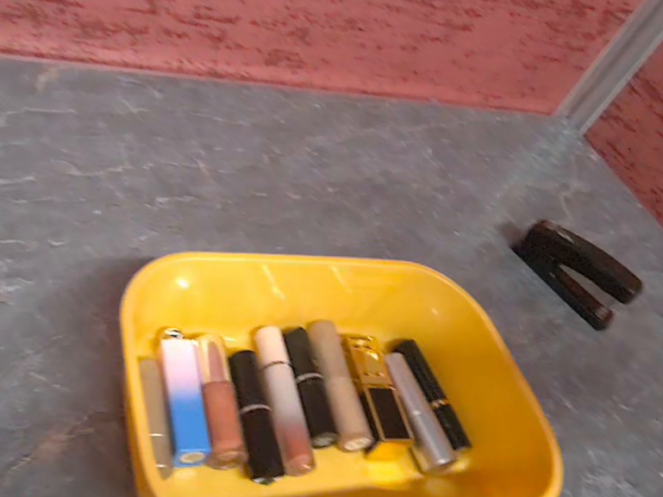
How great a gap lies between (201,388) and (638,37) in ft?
2.534

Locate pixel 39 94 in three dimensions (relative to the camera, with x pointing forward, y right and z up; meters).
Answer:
(0.464, -0.247, 0.122)

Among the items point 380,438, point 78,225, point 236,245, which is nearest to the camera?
point 380,438

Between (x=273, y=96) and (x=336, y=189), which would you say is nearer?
(x=336, y=189)

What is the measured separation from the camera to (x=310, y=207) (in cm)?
52.4

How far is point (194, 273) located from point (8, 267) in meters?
0.127

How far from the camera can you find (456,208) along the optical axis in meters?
0.622

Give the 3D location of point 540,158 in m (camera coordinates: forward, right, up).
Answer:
(0.773, 0.236, 0.095)

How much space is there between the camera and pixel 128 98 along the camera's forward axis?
20.21 inches

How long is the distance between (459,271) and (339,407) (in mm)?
226

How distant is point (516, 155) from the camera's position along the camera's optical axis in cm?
75.3

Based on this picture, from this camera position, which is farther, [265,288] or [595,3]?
[595,3]

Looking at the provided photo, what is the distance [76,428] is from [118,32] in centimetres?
38.9

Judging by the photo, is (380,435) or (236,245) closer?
(380,435)

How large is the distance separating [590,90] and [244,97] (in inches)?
21.04

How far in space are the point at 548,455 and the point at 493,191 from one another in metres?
0.363

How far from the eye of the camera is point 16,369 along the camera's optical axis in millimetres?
301

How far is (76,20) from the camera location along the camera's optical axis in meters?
0.524

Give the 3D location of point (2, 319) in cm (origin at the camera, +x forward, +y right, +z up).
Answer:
(31.7, -19.9, -3.9)

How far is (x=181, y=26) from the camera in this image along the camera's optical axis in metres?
0.578

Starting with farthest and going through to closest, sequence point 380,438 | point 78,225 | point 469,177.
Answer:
point 469,177 → point 78,225 → point 380,438

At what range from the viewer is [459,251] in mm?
575

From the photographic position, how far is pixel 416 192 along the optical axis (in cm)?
61.1
